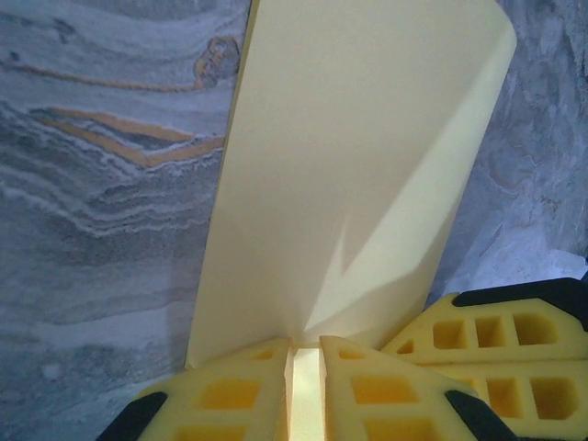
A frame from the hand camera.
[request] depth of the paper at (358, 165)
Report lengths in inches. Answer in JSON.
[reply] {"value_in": 3.6}
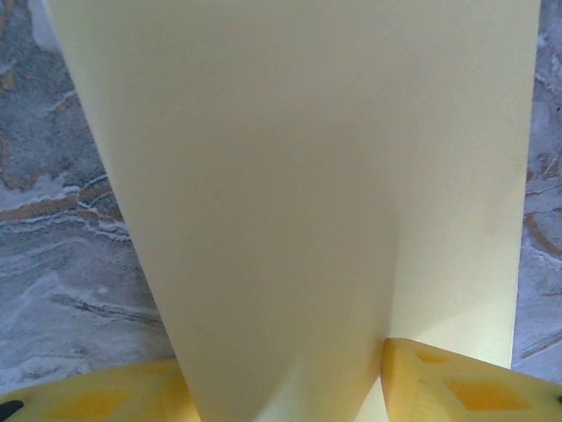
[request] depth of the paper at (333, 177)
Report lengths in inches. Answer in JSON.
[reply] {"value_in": 3.0}
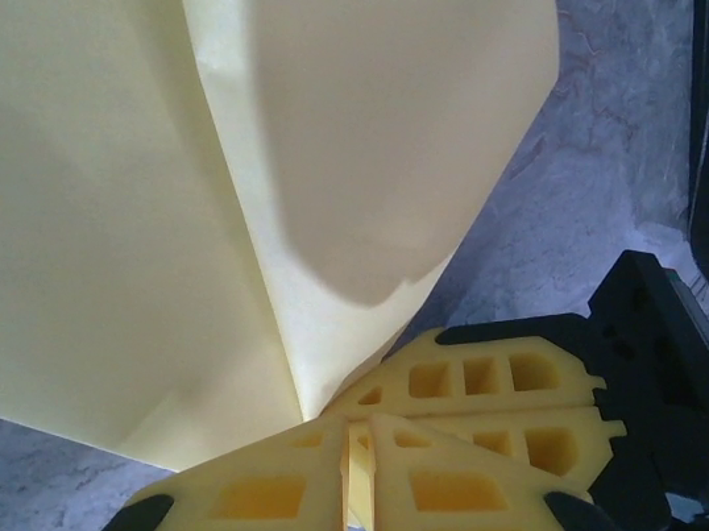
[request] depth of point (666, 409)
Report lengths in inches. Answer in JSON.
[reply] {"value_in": 4.3}
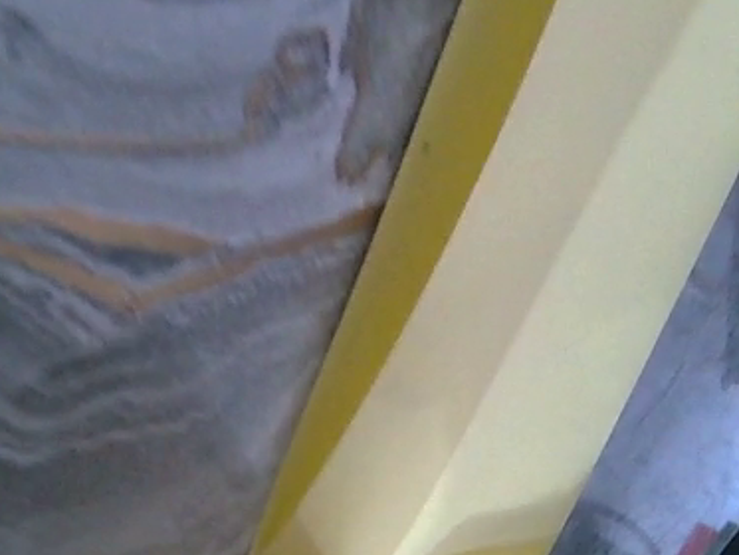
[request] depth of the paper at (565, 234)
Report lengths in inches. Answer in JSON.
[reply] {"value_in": 4.0}
